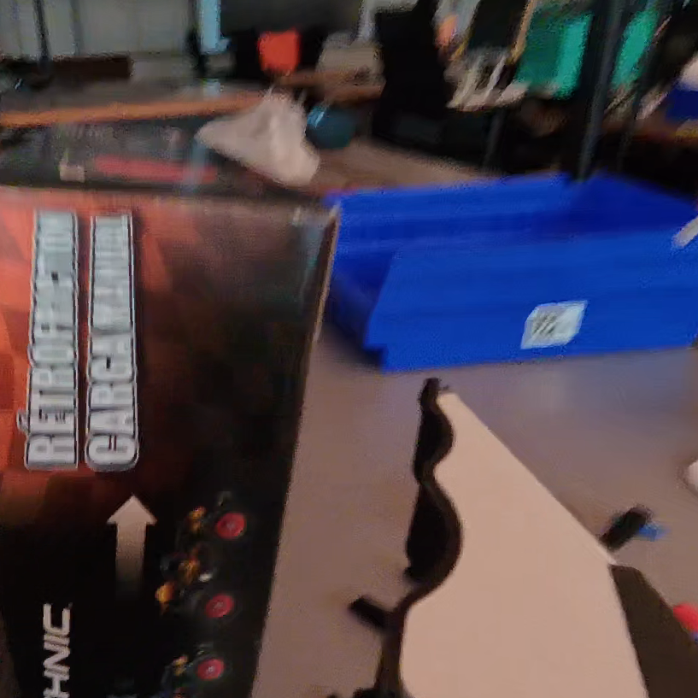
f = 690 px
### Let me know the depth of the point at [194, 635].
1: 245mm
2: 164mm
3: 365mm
2

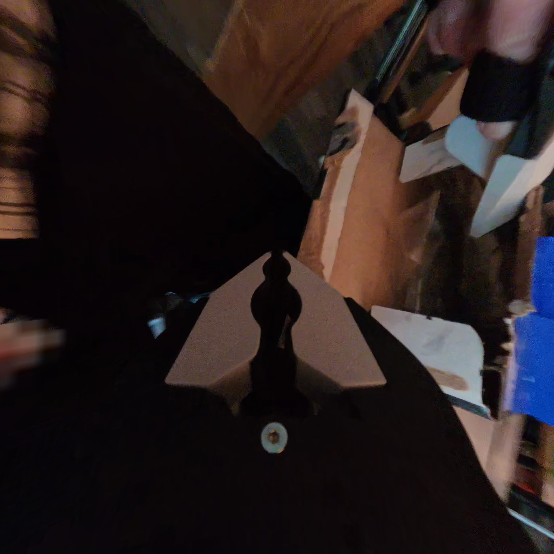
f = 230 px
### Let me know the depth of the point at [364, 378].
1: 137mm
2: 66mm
2

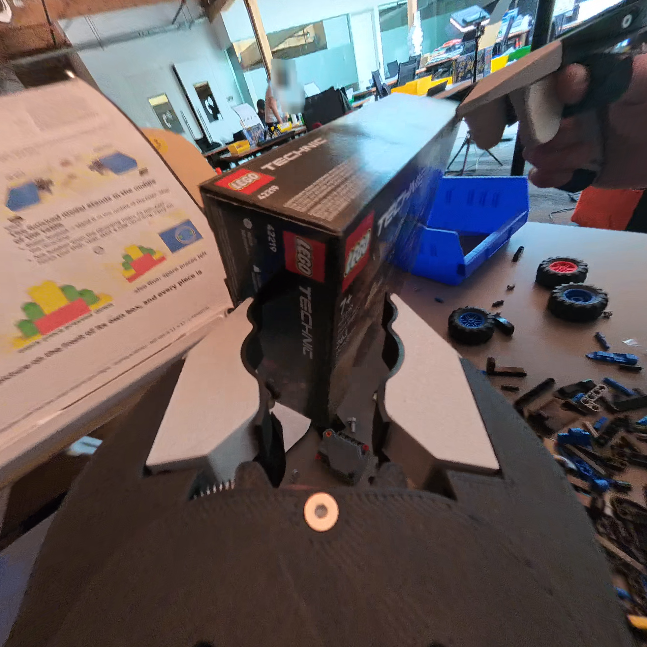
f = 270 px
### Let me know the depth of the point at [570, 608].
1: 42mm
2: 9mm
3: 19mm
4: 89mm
1

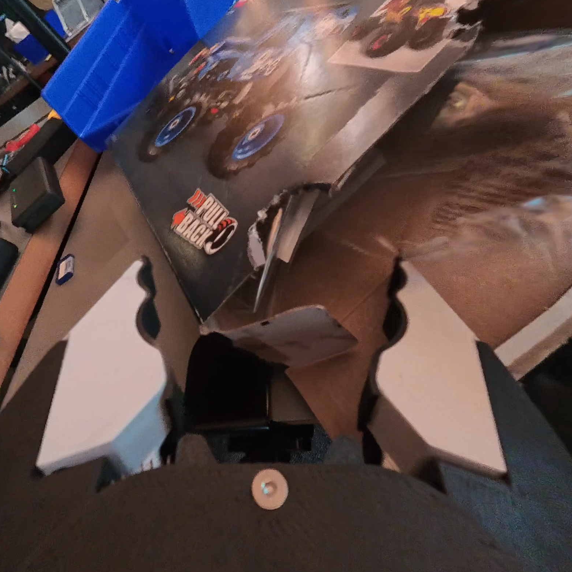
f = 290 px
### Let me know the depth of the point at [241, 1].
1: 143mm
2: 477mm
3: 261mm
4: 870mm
3

